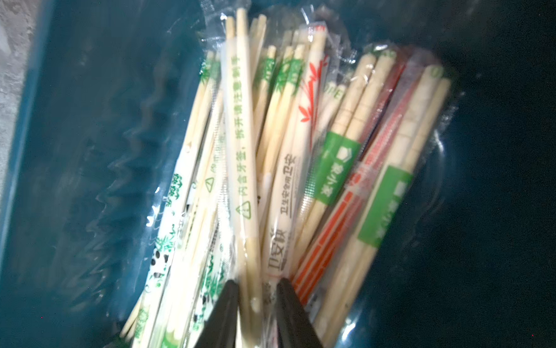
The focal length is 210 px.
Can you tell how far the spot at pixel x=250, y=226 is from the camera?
About 0.081 meters
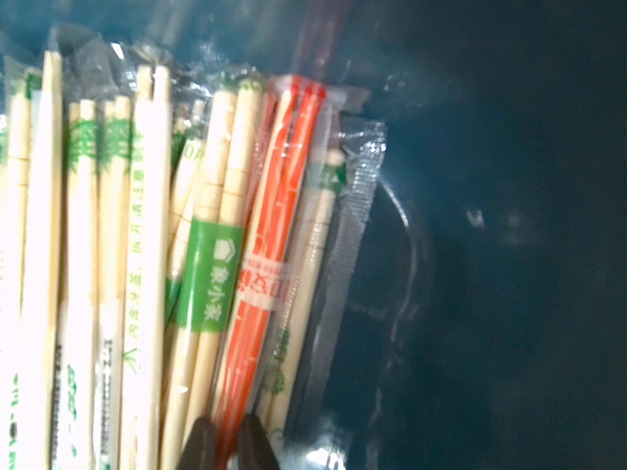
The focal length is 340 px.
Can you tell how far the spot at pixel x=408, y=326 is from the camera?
About 0.098 meters
